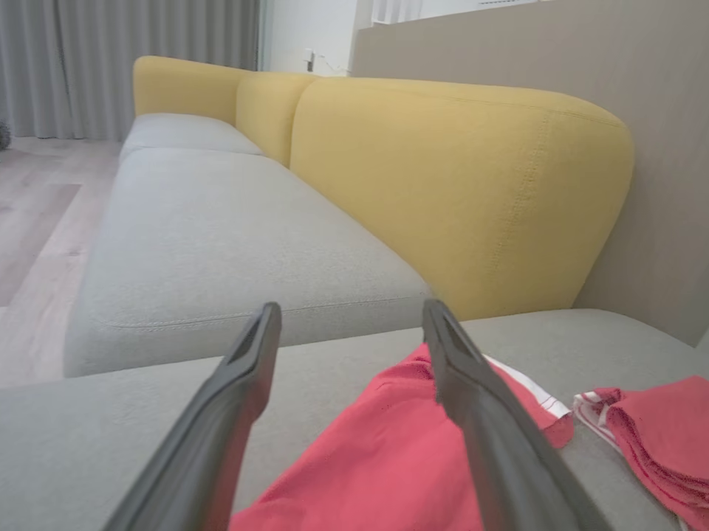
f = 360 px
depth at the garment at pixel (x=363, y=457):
20.1 cm
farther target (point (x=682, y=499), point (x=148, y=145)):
Point (x=148, y=145)
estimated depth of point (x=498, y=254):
61.9 cm
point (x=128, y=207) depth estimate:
73.2 cm
